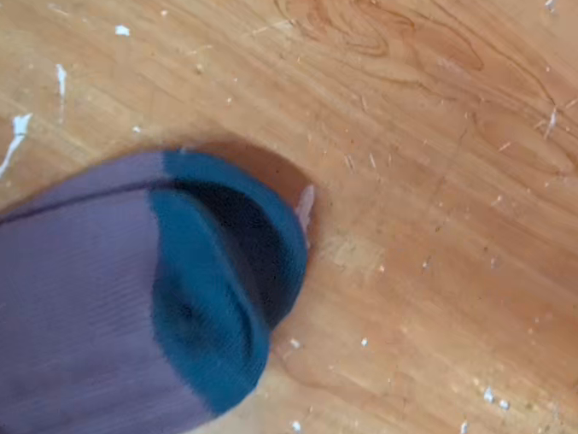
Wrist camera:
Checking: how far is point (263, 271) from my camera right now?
7.7 inches, roughly.
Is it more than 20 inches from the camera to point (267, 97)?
nope
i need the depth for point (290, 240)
7.6 inches, roughly.
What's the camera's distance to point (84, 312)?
The camera is 7.7 inches from point (84, 312).
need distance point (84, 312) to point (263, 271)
That's roughly 2.3 inches.
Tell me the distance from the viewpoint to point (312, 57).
The camera is 8.4 inches from point (312, 57).
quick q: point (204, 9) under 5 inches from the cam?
nope
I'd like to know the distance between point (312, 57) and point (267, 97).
About 0.8 inches, straight-line.
